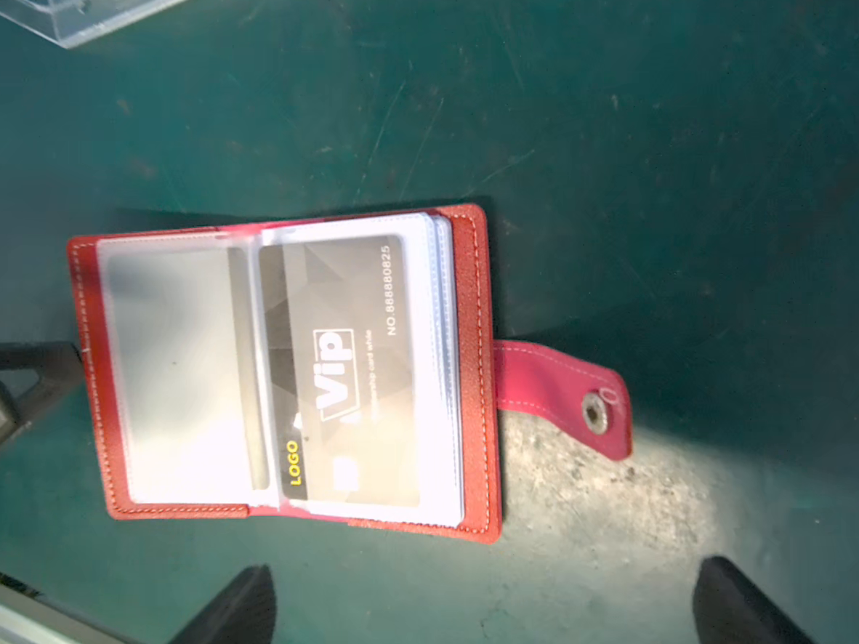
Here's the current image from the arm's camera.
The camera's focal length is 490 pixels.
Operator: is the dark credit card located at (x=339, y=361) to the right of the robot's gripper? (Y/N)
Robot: N
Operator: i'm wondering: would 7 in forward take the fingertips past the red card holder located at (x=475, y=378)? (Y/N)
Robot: Y
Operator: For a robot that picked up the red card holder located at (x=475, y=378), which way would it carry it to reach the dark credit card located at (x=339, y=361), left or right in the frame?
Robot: Left
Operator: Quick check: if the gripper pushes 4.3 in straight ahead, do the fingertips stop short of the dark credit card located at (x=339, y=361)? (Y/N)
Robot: N
